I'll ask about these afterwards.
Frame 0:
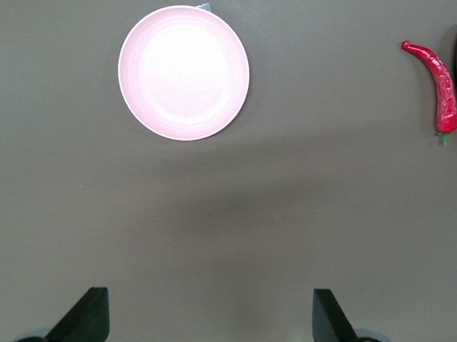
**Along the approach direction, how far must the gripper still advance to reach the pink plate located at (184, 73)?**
15.4 in

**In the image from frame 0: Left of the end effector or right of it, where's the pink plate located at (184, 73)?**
Left

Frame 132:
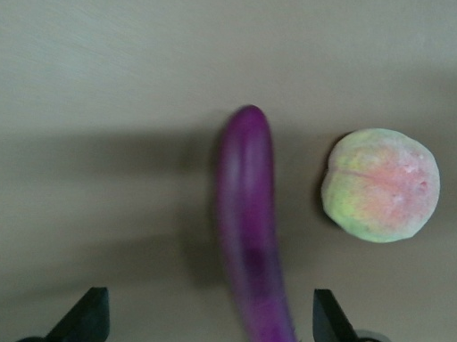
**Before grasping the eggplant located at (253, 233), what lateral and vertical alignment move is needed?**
Right: 0.9 in, up: 0.4 in

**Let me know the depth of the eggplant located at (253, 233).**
9.1 in

